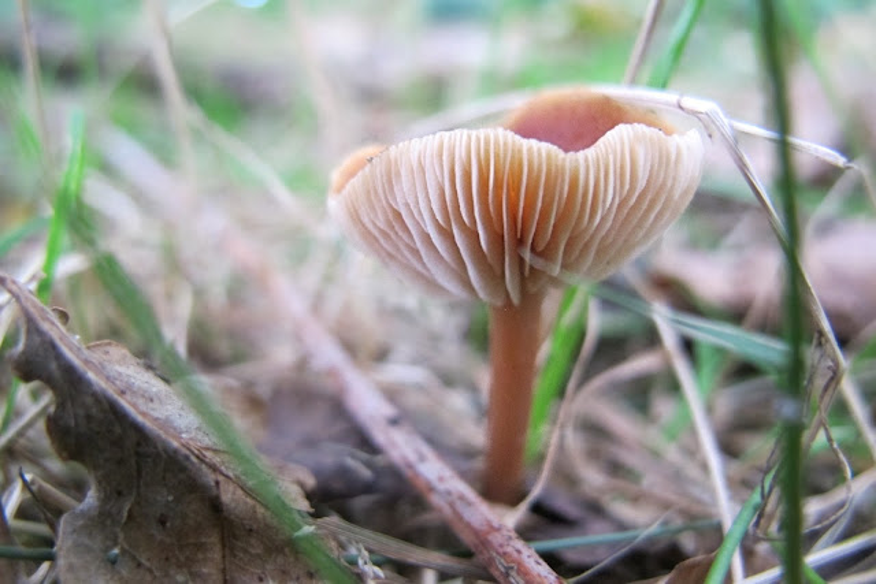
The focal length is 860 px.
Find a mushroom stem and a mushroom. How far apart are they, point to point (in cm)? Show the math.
Mushroom stem: pixel (511, 395), depth ≈ 10.1 cm
Mushroom: pixel (518, 223), depth ≈ 9.1 cm
Difference across the image ≈ 1.9 cm
Depth difference = 10.1 − 9.1 = 1.0 cm
Straight-line distance = √(difference across the image² + depth difference²) = √(1.9² + 1.0²) = 2.1 cm
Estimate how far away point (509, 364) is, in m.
0.101
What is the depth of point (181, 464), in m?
0.084
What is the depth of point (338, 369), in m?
0.120
